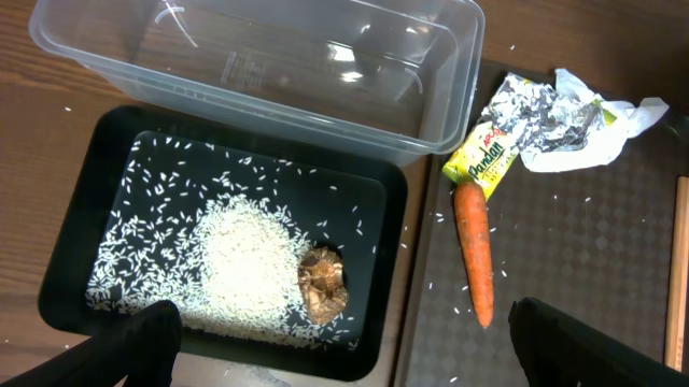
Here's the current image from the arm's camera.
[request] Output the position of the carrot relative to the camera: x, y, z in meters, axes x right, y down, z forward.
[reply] 0.113, 0.005, 0.321
